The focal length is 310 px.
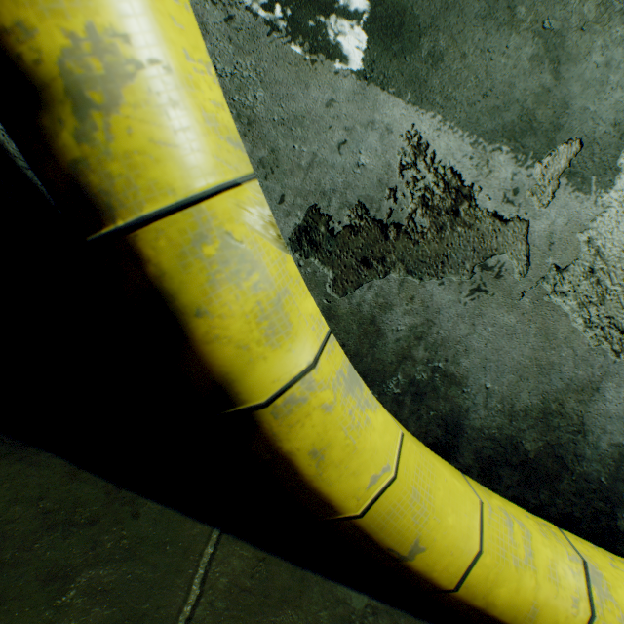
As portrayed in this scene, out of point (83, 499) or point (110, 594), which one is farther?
point (83, 499)

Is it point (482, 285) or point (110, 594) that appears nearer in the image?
point (110, 594)

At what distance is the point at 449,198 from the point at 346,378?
1.11m

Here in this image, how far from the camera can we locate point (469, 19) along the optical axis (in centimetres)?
143

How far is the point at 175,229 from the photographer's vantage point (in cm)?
59

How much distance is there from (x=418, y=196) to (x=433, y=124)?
0.34m

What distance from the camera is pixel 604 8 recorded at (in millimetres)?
1422

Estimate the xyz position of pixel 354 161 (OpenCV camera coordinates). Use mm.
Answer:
(194, -690, 1430)

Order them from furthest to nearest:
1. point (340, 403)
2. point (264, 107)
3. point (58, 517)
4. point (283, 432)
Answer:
point (264, 107) > point (58, 517) > point (340, 403) > point (283, 432)

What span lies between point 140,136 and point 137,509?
3.80 ft

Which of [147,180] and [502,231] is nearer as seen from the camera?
[147,180]

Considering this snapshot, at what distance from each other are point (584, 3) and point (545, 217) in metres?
0.97

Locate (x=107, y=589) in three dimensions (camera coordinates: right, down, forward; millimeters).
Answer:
(-586, 796, 895)

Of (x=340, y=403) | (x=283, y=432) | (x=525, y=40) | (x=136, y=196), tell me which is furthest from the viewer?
(x=525, y=40)

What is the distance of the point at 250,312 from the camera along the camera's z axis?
0.69 meters

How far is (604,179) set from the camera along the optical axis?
1.48 metres

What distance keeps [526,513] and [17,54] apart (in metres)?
1.90

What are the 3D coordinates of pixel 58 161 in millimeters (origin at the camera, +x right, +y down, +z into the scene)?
(-438, -260, 539)

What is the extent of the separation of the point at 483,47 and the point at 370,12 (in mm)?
555

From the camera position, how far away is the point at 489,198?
1.49m

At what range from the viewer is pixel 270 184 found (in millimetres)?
1386

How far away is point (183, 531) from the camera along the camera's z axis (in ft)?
3.53

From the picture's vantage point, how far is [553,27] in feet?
4.73
